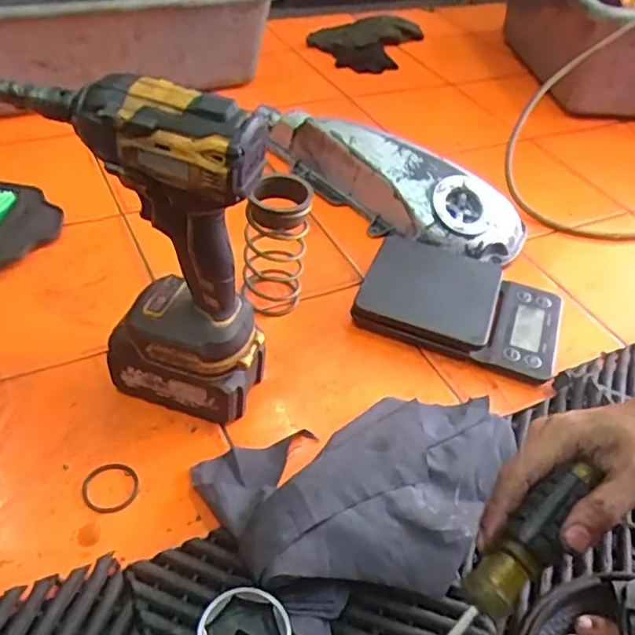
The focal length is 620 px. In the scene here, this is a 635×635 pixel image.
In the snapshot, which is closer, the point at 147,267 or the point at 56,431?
the point at 56,431

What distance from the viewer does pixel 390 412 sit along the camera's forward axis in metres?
0.502

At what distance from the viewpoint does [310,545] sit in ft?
1.260

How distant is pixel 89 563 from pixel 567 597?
1.028 ft

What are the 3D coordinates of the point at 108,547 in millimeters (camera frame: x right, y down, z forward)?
(-142, 156, 424)

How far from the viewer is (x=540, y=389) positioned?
559 millimetres

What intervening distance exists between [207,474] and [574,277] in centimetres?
46.3

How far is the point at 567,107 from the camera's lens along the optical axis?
36.62 inches

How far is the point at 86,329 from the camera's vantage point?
1.843 ft

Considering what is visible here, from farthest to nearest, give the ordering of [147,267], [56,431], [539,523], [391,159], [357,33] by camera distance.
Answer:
[357,33] > [391,159] > [147,267] > [56,431] > [539,523]

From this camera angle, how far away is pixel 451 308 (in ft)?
1.978

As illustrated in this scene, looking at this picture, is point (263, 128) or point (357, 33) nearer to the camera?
point (263, 128)

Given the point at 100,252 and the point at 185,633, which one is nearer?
the point at 185,633

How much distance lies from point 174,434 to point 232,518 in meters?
0.096

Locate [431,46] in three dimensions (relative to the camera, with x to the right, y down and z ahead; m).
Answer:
(0.216, -0.511, 1.177)

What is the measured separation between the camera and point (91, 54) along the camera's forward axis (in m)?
0.866

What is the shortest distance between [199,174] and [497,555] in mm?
275

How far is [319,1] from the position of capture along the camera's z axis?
3.852 ft

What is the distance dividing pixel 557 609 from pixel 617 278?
42.3cm

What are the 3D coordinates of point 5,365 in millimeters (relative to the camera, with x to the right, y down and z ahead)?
(-262, 41, 525)

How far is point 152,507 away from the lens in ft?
1.465

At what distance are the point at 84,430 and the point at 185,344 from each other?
0.116 meters

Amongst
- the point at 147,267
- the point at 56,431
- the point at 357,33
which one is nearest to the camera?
the point at 56,431
